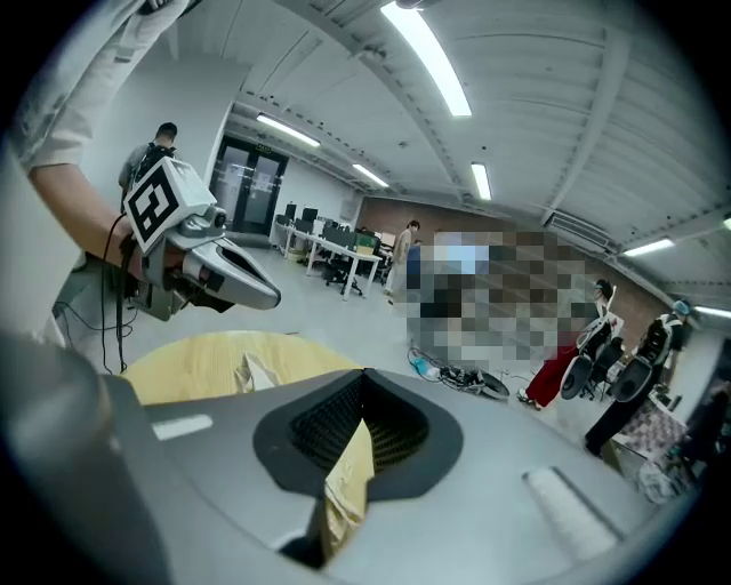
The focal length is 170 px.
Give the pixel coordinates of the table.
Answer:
(205, 362)

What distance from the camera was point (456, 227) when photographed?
4.196 metres

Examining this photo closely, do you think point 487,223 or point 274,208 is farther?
point 274,208

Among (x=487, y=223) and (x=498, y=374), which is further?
(x=487, y=223)

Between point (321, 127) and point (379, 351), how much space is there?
4.103 meters

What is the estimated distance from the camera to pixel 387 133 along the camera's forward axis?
2439mm

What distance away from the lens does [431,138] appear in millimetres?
2112

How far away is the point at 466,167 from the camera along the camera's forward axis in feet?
8.679

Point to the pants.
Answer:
(258, 373)

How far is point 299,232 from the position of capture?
3.473 m

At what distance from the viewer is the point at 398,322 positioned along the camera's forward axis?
2.559 m

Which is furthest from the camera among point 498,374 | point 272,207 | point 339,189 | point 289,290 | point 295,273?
point 339,189

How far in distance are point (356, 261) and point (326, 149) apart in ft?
11.178

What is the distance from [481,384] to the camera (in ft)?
4.420

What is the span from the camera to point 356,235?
8.234ft

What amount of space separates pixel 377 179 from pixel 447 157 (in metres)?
2.037

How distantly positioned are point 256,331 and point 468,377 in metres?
1.883

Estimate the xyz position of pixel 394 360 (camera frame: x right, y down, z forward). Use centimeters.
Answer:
(28.9, 78.1, 168.4)

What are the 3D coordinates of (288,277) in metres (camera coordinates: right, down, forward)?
(-1.443, -0.148, 3.011)
